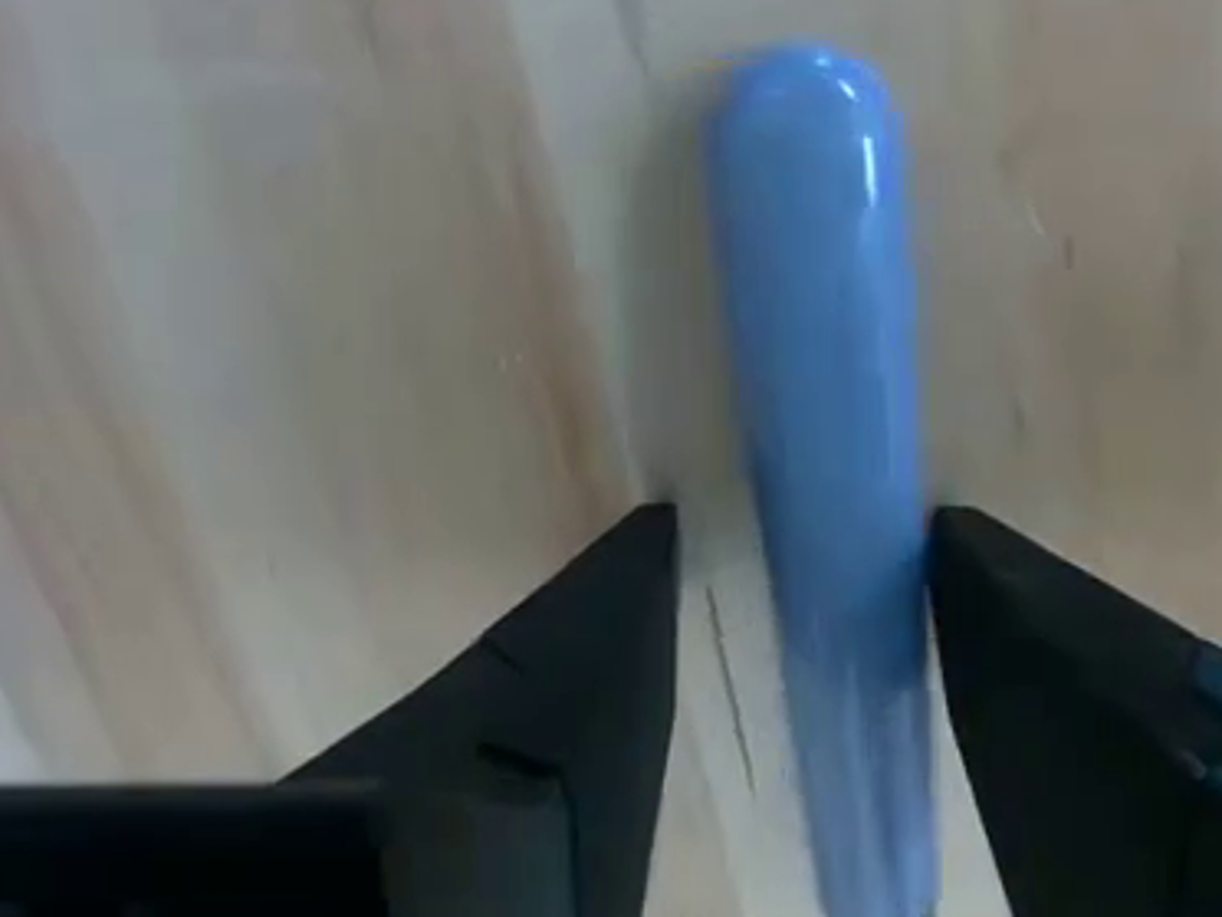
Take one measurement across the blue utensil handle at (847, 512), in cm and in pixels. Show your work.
Actual span ≈ 1.5 cm
Opposite edges: (760, 520), (923, 506)
Span in pixels = √((923 − 760)² + (520 − 506)²) = 164 px
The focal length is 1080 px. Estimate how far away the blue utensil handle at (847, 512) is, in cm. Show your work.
Depth = focal length × actual span / span in pixels = 1080 × 1.5 / 164 = 9.9 cm
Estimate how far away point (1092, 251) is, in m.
0.101
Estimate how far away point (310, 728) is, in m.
0.114
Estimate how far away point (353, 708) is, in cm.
11.3
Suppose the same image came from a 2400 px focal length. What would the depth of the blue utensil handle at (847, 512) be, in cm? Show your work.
Depth = focal length × actual span / span in pixels = 2400 × 1.5 / 164 = 22.0 cm
